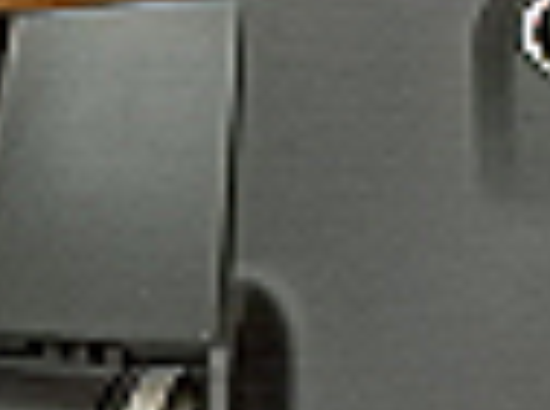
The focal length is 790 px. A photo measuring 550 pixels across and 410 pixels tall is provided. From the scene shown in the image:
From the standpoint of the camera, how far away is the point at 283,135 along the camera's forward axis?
443mm

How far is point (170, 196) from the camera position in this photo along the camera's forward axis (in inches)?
18.74

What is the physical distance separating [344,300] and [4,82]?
279 millimetres

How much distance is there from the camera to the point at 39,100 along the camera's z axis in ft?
1.690

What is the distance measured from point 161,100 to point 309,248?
149 millimetres

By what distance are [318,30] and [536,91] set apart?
0.388ft

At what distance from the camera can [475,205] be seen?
421 millimetres

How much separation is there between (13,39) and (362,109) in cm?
25.5

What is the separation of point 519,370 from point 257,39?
22.5cm

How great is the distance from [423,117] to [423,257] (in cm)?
7.5

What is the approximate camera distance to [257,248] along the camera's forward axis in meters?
0.427

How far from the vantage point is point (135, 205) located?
0.479 metres

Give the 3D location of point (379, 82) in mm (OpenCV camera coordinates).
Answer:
(55, -66, 443)

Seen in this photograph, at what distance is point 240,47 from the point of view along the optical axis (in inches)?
19.18

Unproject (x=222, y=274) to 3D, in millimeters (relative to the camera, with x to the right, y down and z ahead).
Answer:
(-31, 40, 451)

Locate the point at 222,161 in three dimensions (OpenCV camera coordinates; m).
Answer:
(-0.032, -0.026, 0.478)

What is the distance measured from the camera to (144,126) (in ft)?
1.629

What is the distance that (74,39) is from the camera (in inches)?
20.78
